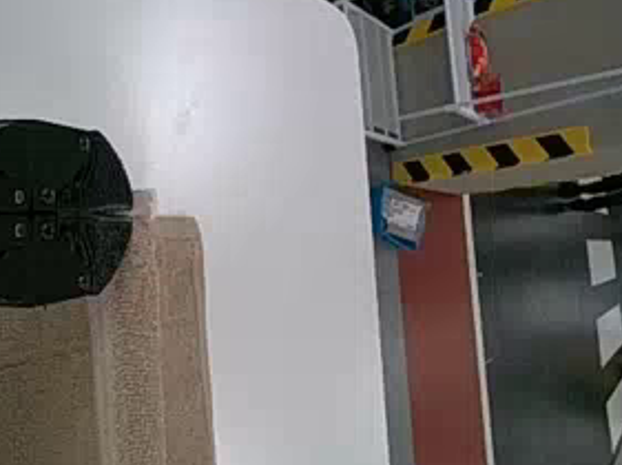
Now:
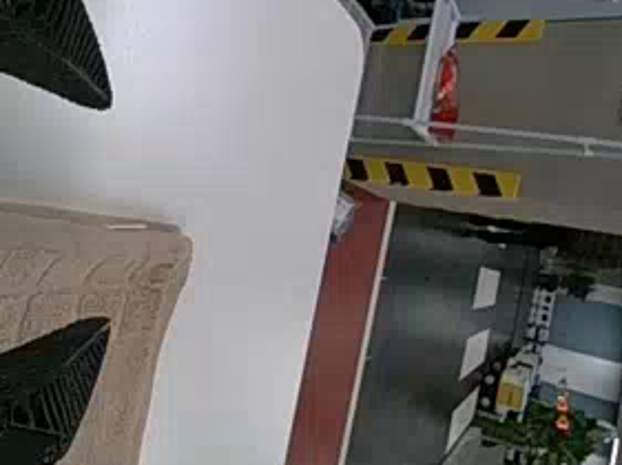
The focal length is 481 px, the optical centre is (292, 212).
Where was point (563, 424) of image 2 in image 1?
out of view
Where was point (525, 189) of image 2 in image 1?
[597, 138]
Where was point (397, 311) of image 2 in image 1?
[505, 306]
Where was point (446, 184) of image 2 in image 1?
[511, 159]
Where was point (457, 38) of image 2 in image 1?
[476, 14]
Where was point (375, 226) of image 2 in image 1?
[453, 225]
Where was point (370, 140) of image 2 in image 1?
[421, 139]
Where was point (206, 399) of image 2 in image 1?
[279, 387]
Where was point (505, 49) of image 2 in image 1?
[531, 7]
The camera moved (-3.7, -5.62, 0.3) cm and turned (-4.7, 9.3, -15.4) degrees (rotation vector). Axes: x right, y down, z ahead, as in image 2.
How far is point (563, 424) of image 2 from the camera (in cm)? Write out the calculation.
Match in image 1: out of view, so can't triangulate
Depth ≈ 750.6 cm
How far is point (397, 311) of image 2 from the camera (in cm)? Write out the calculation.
Match in image 1: (505, 306)
Lens distortion: small
Without the rotation = (505, 306) rotated by (4.7, -9.3, 15.4) degrees = (391, 302)
Disparity in y = 302 - 311 = -9 px, too small to triangulate
Depth ≈ 349.5 cm
